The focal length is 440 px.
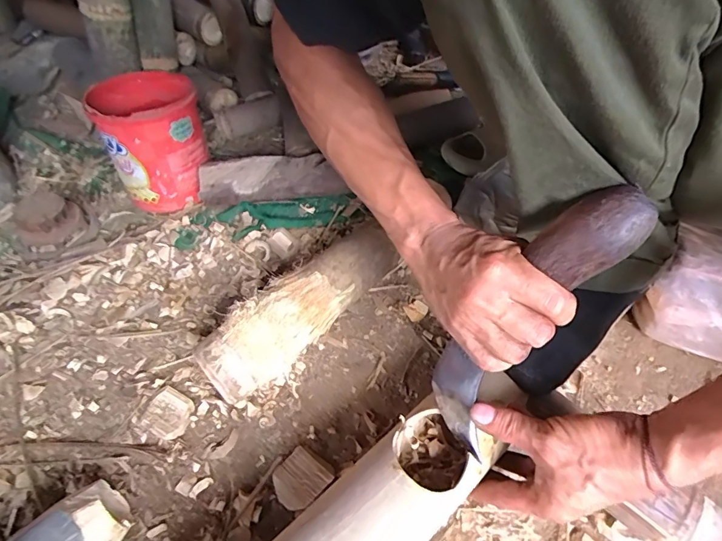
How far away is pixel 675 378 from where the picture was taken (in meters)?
0.460

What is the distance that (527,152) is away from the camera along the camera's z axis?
242mm

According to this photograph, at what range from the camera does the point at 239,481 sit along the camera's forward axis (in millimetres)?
417

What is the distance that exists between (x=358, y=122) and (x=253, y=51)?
55.1cm

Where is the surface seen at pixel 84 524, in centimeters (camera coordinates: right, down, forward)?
(-21.3, 19.6, 34.0)

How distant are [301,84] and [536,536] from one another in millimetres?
434

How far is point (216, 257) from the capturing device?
0.594m

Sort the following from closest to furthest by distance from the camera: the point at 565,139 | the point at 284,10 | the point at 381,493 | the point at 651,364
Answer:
the point at 565,139 → the point at 381,493 → the point at 284,10 → the point at 651,364

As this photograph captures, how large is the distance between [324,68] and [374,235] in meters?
0.203

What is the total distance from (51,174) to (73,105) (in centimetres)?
27.0

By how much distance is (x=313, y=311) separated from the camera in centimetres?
46.2

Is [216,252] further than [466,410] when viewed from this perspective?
Yes

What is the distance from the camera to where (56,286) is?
1.773ft

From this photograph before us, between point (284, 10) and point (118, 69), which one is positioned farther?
point (118, 69)

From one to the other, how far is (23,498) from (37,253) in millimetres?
314

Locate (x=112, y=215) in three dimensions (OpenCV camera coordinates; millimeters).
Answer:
(-362, -81, 643)

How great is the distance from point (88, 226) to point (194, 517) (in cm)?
42.7

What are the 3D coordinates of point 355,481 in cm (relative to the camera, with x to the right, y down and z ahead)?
(-0.4, 16.0, 33.5)

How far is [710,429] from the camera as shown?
0.253 metres

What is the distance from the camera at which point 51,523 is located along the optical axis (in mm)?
336

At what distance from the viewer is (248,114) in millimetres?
790

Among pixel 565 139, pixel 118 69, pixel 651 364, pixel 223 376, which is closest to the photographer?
pixel 565 139

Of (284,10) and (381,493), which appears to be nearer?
(381,493)
